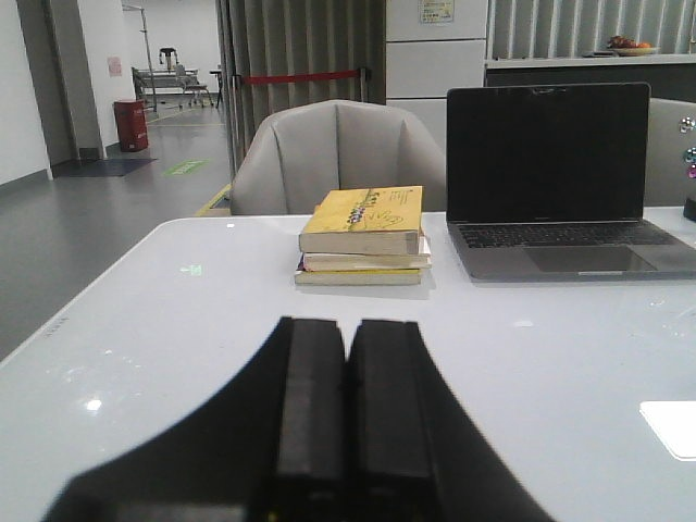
Operator: Please tell me the depth of the surface at (496, 457) as seen from the camera. Use a full sentence.
Robot: The depth at the surface at (496, 457) is 0.077 meters.
Operator: Please tell me the depth of the surface at (619, 163) as seen from the camera. Use a full sentence.
Robot: The depth at the surface at (619, 163) is 0.814 meters.
Operator: Please tell me the depth of the surface at (28, 469) as seen from the camera. Use a full sentence.
Robot: The depth at the surface at (28, 469) is 0.375 meters.
Operator: Please tell me the depth of the surface at (291, 170) as seen from the camera. Use a full sentence.
Robot: The depth at the surface at (291, 170) is 1.169 meters.
Operator: Please tell me the depth of the surface at (588, 227) as seen from the camera. Use a full sentence.
Robot: The depth at the surface at (588, 227) is 0.794 meters.
